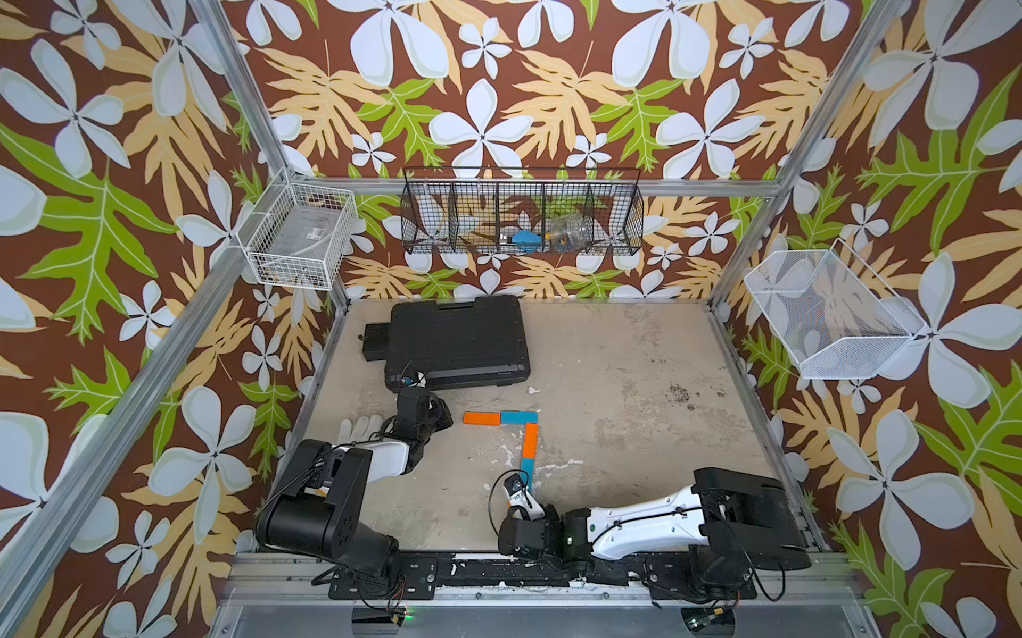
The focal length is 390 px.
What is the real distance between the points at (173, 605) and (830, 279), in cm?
135.4
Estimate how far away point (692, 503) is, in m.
0.468
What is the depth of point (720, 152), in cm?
90.5
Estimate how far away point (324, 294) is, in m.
1.190
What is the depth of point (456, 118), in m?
0.842
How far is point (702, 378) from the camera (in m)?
1.057
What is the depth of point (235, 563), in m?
0.781
